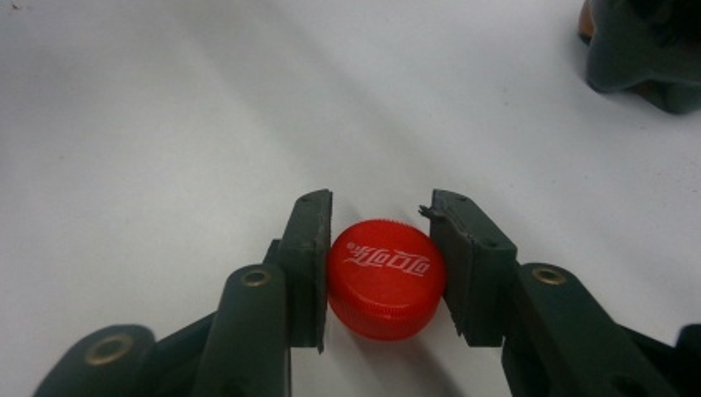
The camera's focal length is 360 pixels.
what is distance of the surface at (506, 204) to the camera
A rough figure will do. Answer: 5 in, roughly.
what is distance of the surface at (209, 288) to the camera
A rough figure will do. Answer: 4 in, roughly.
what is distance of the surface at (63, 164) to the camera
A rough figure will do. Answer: 5 in, roughly.
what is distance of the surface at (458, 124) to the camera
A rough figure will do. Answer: 5 in, roughly.
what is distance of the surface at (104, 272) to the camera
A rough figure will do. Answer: 5 in, roughly.
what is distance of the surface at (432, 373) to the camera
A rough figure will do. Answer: 4 in, roughly.
